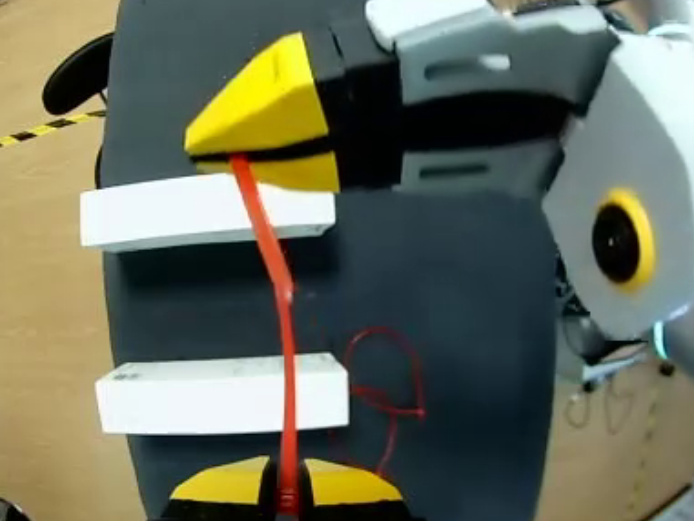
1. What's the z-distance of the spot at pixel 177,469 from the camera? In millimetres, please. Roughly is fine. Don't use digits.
four hundred forty-eight millimetres
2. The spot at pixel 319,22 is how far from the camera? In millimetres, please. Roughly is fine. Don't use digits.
five hundred thirty-one millimetres
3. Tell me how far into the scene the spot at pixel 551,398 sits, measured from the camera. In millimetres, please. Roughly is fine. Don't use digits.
five hundred seventy-four millimetres
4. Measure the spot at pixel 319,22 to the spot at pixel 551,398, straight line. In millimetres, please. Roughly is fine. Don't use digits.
seven hundred twenty-three millimetres
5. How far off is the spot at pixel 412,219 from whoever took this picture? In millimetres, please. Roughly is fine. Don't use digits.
five hundred thirty-nine millimetres
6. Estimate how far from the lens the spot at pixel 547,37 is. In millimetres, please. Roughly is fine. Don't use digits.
eighty millimetres
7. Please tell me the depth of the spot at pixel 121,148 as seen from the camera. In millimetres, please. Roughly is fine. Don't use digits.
four hundred sixty-one millimetres
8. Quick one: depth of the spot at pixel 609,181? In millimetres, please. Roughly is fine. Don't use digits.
eighty-nine millimetres
